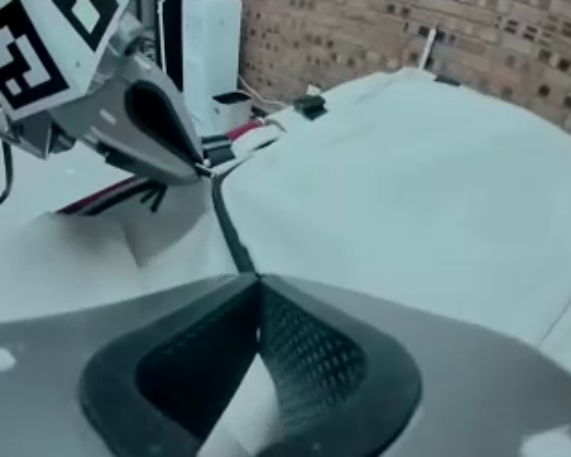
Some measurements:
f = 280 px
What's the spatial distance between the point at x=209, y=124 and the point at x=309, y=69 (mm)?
754 mm
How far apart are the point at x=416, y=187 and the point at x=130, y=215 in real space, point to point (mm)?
218 mm
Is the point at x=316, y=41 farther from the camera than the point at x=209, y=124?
No
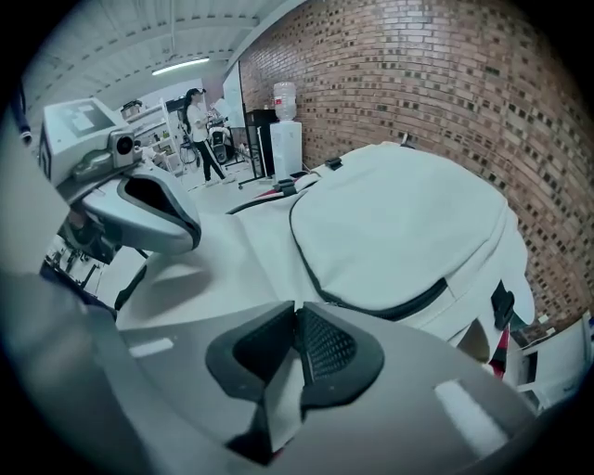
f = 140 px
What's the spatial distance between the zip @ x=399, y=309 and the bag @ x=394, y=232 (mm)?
79 mm
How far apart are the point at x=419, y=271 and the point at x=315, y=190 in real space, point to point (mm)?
191 mm
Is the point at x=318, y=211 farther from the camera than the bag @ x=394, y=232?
Yes
